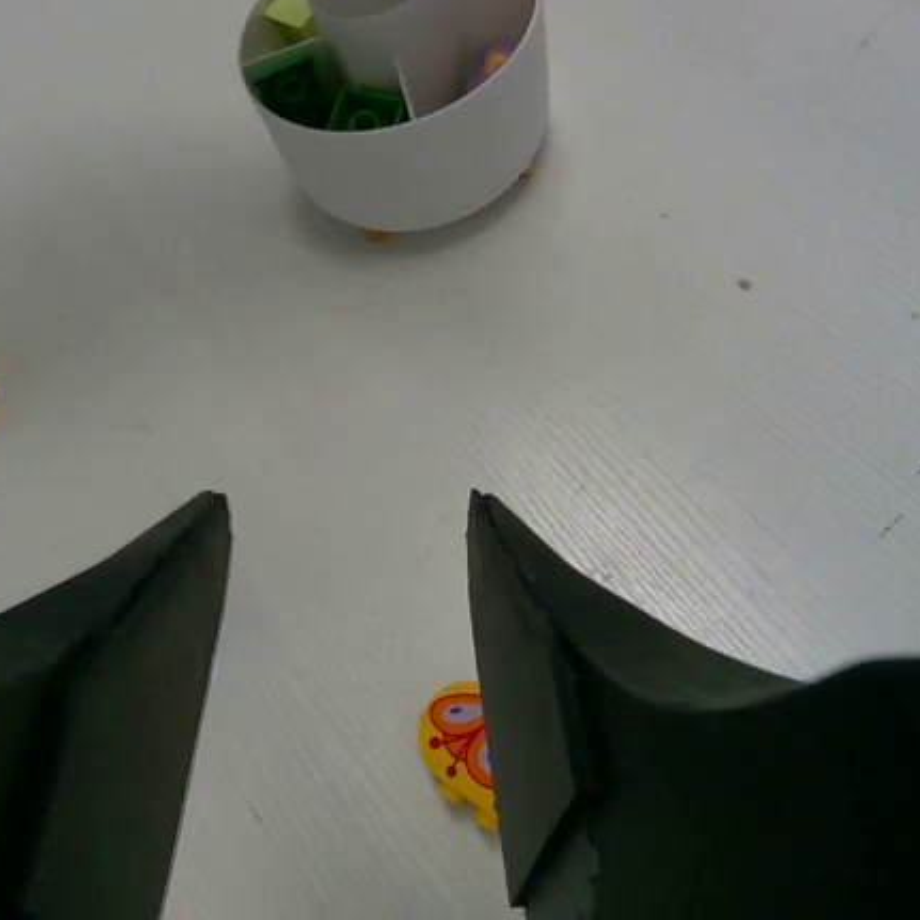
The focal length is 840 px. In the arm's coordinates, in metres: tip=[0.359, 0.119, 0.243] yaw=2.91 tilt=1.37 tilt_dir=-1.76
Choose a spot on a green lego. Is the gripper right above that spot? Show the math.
Green lego: at (361, 109)
Going straight down, the gripper lands at: (492, 707)
Error right in the image ≈ -0.038 m
Error up in the image ≈ 0.261 m
Image right, in the arm's axes = (cos(yaw), sin(yaw)) = (cos(2.91), sin(2.91)) = (-0.973, 0.230)
Image up, in the arm's axes = (-sin(yaw), cos(yaw)) = (-0.230, -0.973)
Move = error right · image right + error up · image up = -0.038 · (-0.973, 0.230) + 0.261 · (-0.230, -0.973) = (-0.023, -0.263) m
Target = tip + move = (0.359, 0.119) + (-0.023, -0.263) = (0.336, -0.144) m
Length of the move = √((-0.023)² + (-0.263)²) = 0.264 m
Lined up (within 0.02 m)? 0.264 ≥ 0.02, so no
